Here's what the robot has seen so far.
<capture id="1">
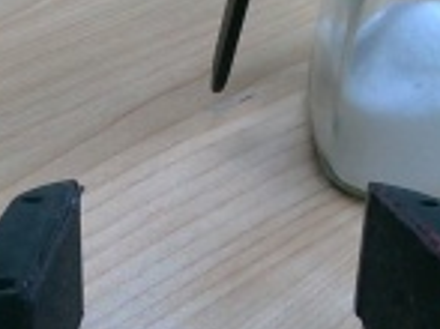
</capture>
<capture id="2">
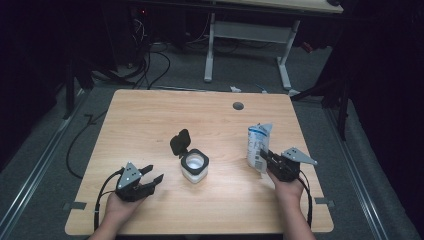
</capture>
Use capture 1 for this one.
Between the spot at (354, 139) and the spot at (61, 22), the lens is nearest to the spot at (354, 139).
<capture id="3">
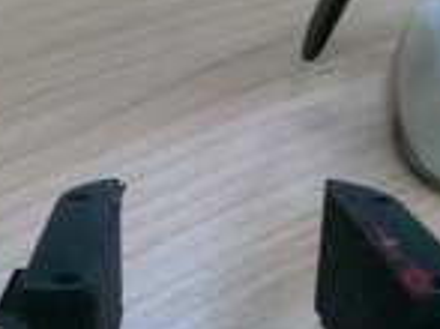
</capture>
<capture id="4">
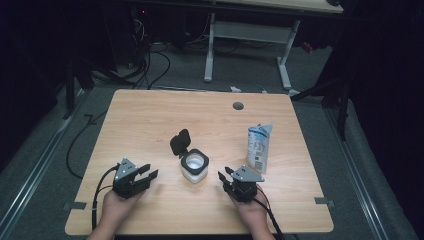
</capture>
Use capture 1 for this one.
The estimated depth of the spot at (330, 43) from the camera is 7.3in.
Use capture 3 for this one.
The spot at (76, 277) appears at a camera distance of 2.9in.
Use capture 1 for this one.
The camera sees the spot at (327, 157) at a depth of 7.5in.
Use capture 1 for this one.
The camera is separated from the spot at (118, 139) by 8.1in.
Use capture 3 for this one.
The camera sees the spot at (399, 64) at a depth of 8.3in.
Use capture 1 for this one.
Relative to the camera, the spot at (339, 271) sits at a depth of 6.8in.
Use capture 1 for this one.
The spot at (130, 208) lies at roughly 7.2in from the camera.
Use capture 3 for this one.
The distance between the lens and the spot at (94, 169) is 6.8in.
